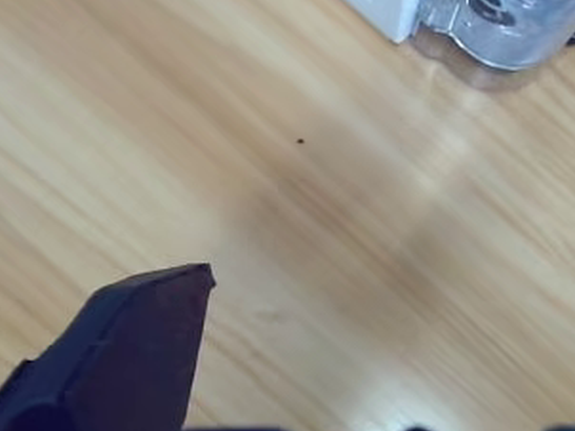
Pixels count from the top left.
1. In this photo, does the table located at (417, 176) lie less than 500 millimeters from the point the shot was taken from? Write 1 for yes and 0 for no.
1
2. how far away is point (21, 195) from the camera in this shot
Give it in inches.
I'd say 12.2 inches.
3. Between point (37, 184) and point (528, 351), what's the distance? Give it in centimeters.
My estimate is 25.8 centimeters.
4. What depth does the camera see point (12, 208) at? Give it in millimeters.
309 millimeters from the camera.
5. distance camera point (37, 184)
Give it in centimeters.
I'd estimate 31.1 centimeters.
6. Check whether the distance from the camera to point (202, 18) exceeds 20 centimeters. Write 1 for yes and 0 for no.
1
